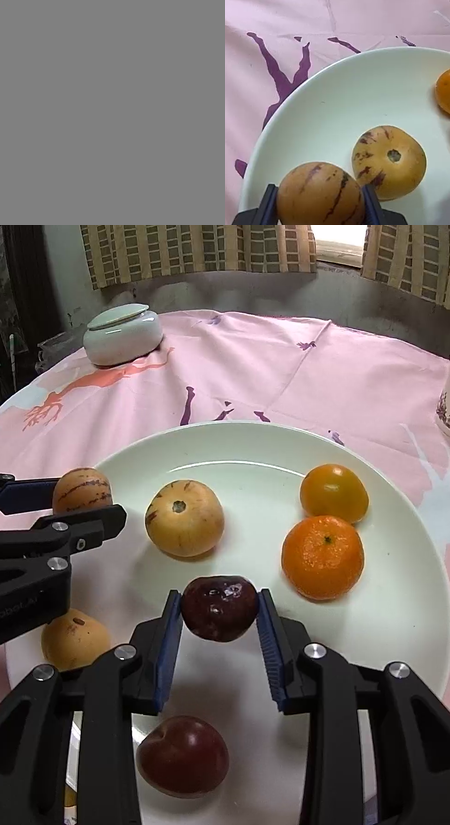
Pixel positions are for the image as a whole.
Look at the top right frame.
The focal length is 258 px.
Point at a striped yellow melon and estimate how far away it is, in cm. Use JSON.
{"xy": [321, 206], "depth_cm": 9.7}
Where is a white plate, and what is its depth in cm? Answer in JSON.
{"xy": [335, 93], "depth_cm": 18.2}
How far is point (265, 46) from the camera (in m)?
0.24
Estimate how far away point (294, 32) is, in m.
0.26
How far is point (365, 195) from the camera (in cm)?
11.0
